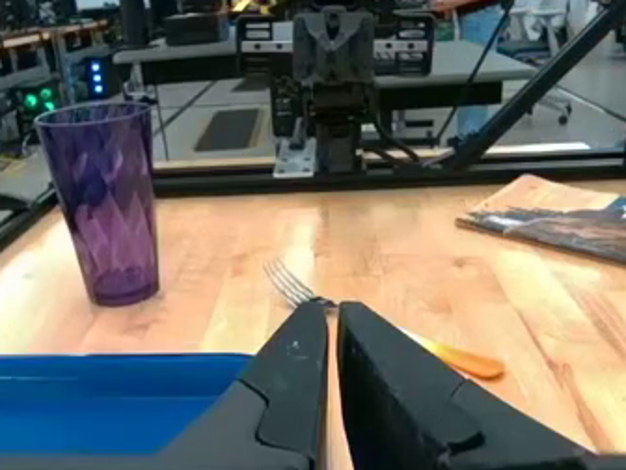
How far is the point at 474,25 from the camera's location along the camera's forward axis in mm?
3706

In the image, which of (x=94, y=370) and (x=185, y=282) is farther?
(x=185, y=282)

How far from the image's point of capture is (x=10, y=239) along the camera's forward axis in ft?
2.151

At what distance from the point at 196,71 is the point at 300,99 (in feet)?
1.566

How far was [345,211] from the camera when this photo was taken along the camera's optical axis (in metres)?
0.697

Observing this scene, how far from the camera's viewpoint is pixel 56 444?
34.9 cm

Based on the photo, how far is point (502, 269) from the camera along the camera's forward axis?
0.538 meters

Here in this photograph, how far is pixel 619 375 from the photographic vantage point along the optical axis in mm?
388

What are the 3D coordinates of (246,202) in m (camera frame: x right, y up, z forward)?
(-0.083, 0.040, 0.742)

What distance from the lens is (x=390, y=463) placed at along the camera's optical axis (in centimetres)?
7.6

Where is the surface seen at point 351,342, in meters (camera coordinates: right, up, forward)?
(0.006, -0.017, 0.094)

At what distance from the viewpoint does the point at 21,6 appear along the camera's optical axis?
5.473m

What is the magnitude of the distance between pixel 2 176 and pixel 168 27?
387.7 cm

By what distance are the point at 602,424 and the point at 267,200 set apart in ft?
1.574

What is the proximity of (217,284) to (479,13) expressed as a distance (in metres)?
3.600

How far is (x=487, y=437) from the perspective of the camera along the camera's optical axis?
0.062 metres

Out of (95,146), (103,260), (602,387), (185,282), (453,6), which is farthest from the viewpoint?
(453,6)

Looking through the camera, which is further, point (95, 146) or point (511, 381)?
point (95, 146)

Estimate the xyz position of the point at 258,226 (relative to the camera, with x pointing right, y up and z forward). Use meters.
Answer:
(-0.062, 0.009, 0.667)

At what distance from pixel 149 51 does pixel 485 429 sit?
121.5 centimetres

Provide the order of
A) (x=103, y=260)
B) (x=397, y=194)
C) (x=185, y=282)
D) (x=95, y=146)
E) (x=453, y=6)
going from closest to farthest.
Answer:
1. (x=95, y=146)
2. (x=103, y=260)
3. (x=185, y=282)
4. (x=397, y=194)
5. (x=453, y=6)

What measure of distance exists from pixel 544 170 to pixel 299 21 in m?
0.386

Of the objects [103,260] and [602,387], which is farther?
[103,260]
